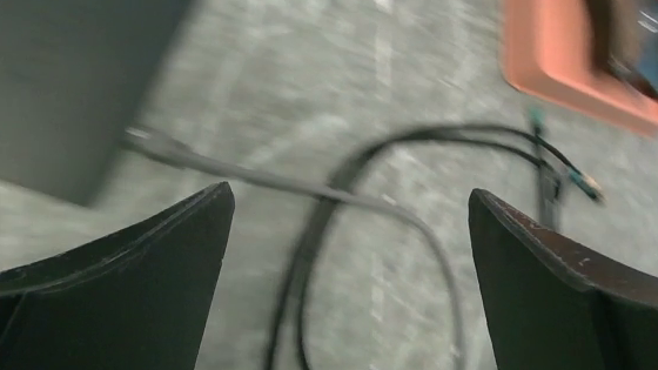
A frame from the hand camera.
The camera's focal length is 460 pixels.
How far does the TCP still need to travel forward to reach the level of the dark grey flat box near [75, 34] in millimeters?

96 mm in the pointing direction.

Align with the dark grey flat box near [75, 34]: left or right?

The answer is left.

